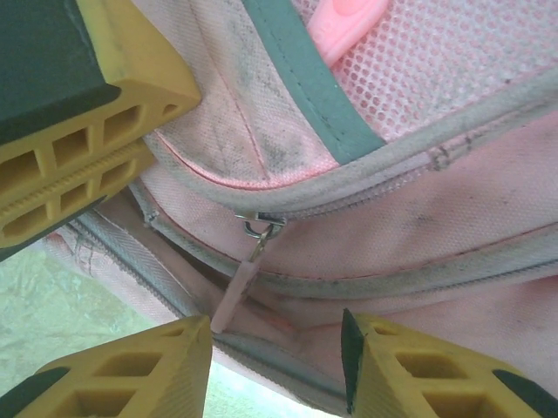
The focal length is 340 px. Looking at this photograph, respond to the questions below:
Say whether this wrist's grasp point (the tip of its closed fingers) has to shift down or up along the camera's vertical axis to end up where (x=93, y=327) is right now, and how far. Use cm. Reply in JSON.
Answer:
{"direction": "down", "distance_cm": 3.5}

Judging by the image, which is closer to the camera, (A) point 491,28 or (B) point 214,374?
(A) point 491,28

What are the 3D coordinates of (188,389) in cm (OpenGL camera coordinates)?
(-1.9, -3.9, -7.3)

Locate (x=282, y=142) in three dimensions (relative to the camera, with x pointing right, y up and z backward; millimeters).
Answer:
(1, 16, -83)

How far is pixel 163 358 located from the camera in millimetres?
68

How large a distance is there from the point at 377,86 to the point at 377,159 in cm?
1.6

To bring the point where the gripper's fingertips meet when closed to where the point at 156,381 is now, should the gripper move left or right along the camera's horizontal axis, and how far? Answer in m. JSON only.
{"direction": "left", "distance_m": 0.022}

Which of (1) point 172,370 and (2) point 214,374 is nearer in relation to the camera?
(1) point 172,370

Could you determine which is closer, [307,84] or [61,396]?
[61,396]

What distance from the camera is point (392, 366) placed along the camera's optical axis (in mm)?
65

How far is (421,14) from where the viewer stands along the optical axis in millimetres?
70

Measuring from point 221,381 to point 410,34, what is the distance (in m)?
0.165

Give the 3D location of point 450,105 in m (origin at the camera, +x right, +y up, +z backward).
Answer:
(0.035, 0.020, -0.069)

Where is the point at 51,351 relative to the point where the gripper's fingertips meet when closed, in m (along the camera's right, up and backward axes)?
(-0.134, -0.052, -0.107)

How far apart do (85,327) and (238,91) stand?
177 mm

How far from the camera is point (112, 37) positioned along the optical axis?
0.212 ft

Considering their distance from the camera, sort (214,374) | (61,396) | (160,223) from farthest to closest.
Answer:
(214,374)
(160,223)
(61,396)

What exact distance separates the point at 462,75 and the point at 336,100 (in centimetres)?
2.5

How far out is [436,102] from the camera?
2.76 inches

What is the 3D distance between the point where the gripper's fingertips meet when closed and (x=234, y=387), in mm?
92

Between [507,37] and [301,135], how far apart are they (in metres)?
0.044

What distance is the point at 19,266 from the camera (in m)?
0.214

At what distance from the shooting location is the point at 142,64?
7.0 centimetres

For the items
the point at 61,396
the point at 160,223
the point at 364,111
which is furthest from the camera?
the point at 160,223

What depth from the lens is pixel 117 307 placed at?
0.189 meters

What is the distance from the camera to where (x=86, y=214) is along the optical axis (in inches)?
4.44

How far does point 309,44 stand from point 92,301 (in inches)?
7.38
